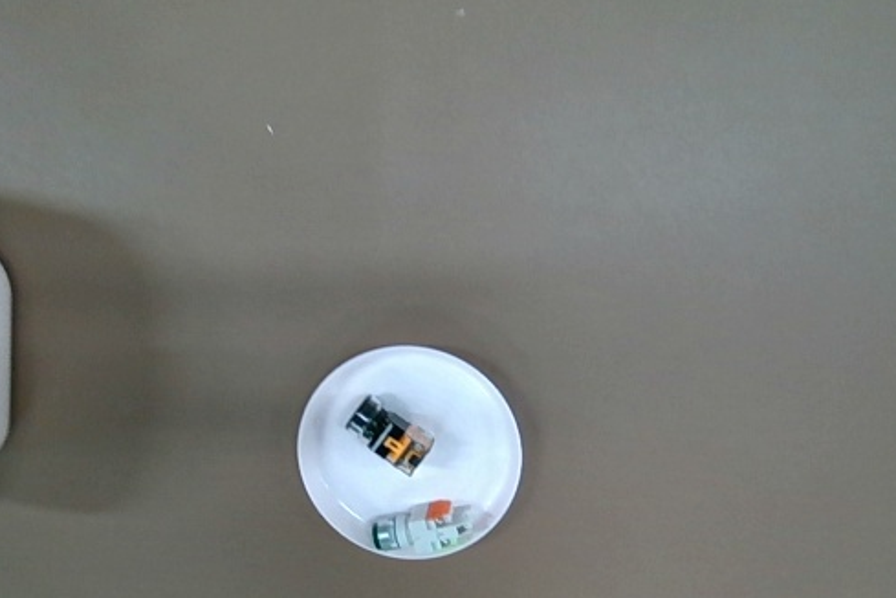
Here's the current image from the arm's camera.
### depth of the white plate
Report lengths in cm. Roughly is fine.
58 cm

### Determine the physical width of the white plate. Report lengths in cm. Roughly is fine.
18 cm

